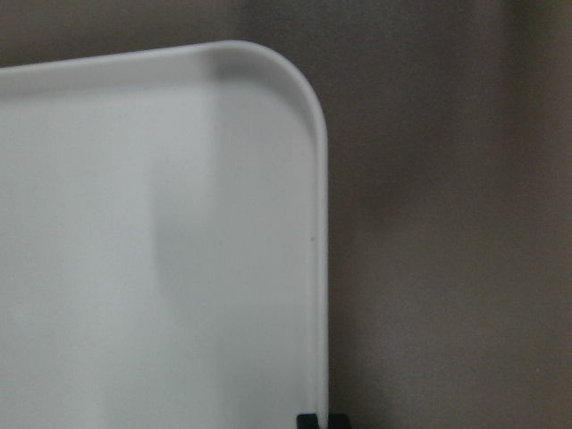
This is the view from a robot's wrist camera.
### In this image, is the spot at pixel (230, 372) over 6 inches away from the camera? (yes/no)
yes

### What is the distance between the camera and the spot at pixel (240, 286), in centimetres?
19.8 centimetres

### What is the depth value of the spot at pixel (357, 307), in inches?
8.5 inches

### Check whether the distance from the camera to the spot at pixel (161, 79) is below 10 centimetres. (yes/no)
no

